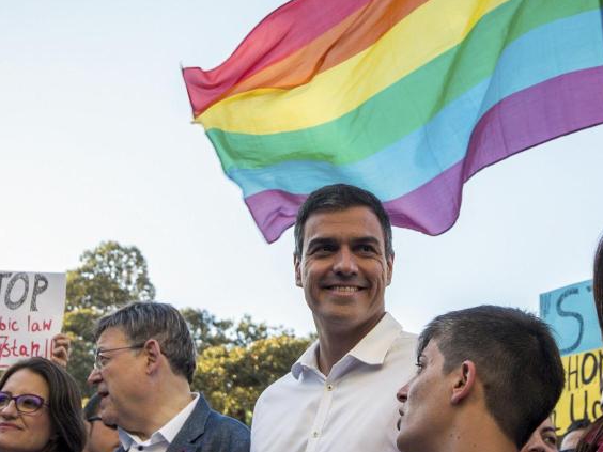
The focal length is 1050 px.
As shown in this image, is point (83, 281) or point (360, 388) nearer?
point (360, 388)

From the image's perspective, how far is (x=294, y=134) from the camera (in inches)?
248

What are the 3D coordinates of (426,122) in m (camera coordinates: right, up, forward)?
(0.70, 0.58, 5.85)

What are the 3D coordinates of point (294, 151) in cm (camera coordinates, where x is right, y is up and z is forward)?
(-4, 45, 625)

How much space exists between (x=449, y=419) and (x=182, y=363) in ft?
5.89

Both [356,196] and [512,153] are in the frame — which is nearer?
[356,196]

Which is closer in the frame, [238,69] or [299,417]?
[299,417]

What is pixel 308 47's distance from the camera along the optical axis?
6498 mm

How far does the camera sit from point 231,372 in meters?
24.3

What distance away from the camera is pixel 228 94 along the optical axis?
6680 mm

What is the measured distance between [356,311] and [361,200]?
432 mm

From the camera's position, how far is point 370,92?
6.17 meters

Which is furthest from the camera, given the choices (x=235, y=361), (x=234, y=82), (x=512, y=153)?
(x=235, y=361)

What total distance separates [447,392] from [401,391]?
0.25 meters

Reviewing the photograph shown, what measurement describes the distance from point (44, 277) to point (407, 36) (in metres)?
2.58

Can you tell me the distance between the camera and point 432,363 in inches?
118

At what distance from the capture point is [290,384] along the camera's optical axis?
3930mm

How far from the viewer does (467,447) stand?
280 cm

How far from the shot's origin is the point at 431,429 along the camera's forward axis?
288 cm

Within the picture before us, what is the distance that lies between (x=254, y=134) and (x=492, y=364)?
148 inches

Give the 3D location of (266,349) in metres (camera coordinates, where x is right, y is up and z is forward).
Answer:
(-0.82, -2.93, 24.83)

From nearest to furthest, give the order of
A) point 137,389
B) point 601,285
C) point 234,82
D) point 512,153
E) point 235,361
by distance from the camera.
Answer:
1. point 601,285
2. point 137,389
3. point 512,153
4. point 234,82
5. point 235,361

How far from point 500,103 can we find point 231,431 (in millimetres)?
2484
